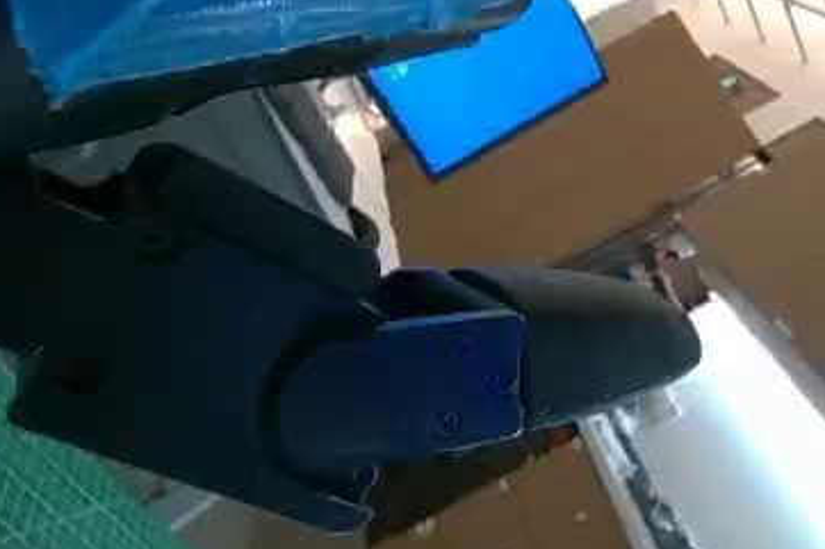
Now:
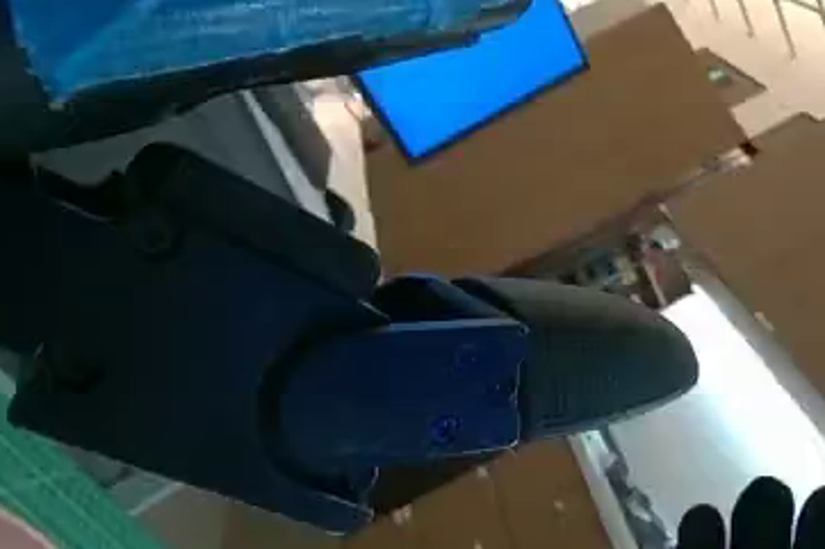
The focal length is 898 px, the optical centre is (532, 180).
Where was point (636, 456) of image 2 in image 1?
[658, 467]
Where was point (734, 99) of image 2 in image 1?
[747, 106]
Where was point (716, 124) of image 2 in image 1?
[730, 131]
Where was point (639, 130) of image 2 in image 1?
[652, 139]
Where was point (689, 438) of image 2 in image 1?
[709, 448]
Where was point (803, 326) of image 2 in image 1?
[822, 334]
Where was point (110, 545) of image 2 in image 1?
out of view
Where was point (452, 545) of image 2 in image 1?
out of view
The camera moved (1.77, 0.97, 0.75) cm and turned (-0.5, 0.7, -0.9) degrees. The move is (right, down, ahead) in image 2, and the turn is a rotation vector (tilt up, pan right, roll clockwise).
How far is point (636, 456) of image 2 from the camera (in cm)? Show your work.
Match in image 1: (658, 467)
Lens distortion: small
Corrected for the turn = (658, 467) rotated by (0.5, -0.7, 0.9) degrees = (642, 460)
Parallax in x = 642 - 636 = 6 px, too small to triangulate
Estimated depth ~ 283.2 cm
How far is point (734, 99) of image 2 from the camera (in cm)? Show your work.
Match in image 1: (747, 106)
Lens distortion: small
Corrected for the turn = (747, 106) rotated by (0.5, -0.7, 0.9) degrees = (737, 102)
Parallax in x = 737 - 734 = 3 px, too small to triangulate
Estimated depth ~ 473.3 cm
